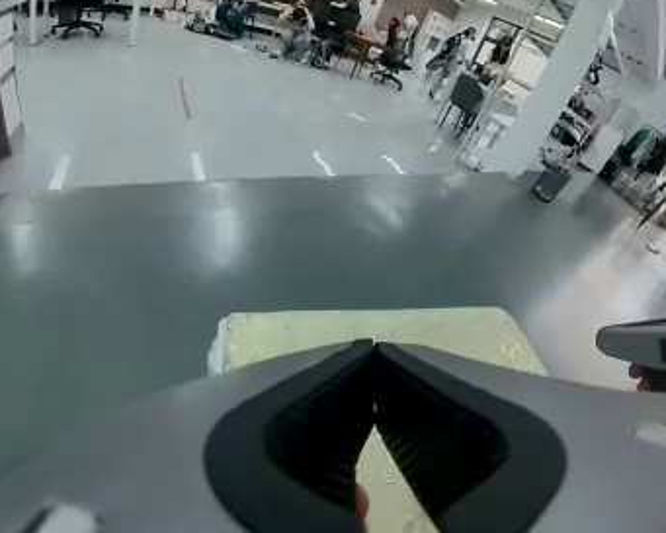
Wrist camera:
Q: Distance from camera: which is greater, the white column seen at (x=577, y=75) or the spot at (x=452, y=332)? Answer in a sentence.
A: The white column seen at (x=577, y=75) is deeper.
